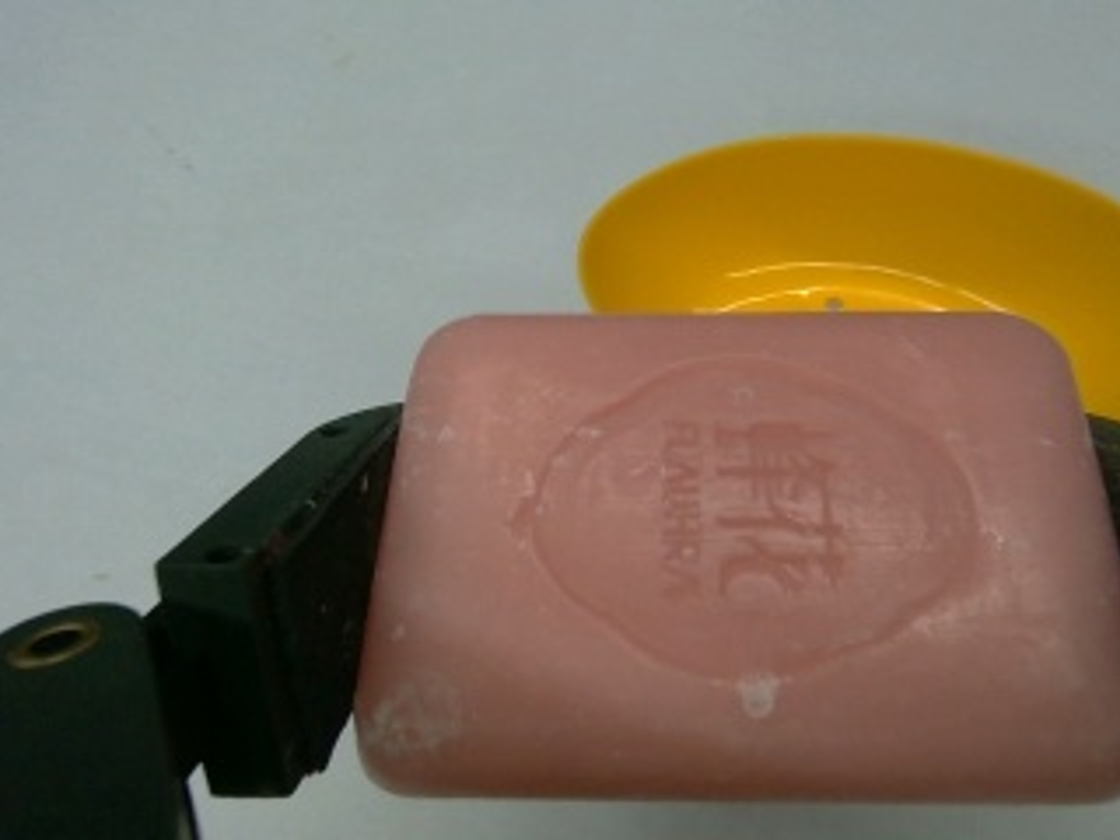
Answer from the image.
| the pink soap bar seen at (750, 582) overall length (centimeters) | 7.3 |
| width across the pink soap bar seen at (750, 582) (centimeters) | 4.8 |
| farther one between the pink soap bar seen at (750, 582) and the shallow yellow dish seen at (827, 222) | shallow yellow dish |
